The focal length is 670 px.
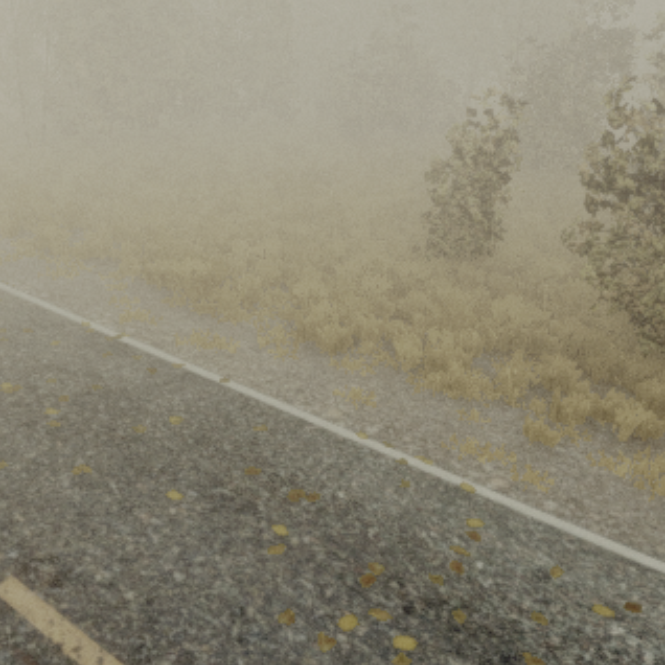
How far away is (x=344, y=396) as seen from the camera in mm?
8185

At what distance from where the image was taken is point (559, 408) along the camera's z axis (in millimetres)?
8118

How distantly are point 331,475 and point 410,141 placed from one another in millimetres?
22323

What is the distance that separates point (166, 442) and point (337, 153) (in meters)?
17.1

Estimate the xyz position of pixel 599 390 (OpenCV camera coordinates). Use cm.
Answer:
(343, 77, 909)

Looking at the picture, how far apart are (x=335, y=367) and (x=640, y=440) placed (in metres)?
3.70

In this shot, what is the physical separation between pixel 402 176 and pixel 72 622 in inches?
622

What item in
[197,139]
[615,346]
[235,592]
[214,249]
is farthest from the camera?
[197,139]

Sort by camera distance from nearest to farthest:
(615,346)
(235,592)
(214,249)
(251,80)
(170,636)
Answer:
(170,636) < (235,592) < (615,346) < (214,249) < (251,80)

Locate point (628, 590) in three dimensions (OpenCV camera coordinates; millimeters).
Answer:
(2312, 2052, 5447)

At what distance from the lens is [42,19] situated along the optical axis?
2003cm

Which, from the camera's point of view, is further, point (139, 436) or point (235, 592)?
point (139, 436)

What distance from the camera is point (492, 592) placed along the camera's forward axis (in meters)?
5.21

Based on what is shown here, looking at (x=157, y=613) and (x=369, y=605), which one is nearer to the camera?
(x=157, y=613)

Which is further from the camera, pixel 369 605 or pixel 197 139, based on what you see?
pixel 197 139

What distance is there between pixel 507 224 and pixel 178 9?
14606 millimetres

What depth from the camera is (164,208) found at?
15.1 metres

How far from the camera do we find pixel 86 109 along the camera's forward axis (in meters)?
20.8

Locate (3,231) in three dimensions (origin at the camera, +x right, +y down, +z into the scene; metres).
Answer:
(-6.57, -2.01, 12.83)

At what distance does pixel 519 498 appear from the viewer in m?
6.68

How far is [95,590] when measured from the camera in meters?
4.70

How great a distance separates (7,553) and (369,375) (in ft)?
16.6

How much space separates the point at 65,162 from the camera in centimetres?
1953
